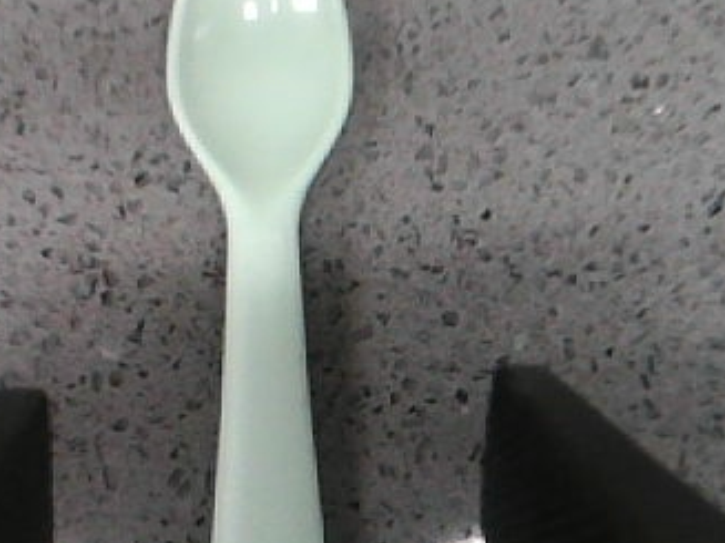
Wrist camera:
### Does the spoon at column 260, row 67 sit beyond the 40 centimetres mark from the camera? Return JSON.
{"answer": false}

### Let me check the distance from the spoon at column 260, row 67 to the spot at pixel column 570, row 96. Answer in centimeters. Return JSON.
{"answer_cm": 6.2}

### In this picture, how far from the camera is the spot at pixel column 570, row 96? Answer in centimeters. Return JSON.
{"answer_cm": 21.6}

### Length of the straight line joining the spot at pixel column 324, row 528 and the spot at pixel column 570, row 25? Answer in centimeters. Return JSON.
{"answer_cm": 10.7}

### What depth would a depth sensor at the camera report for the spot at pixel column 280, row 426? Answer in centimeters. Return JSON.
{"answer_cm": 19.5}

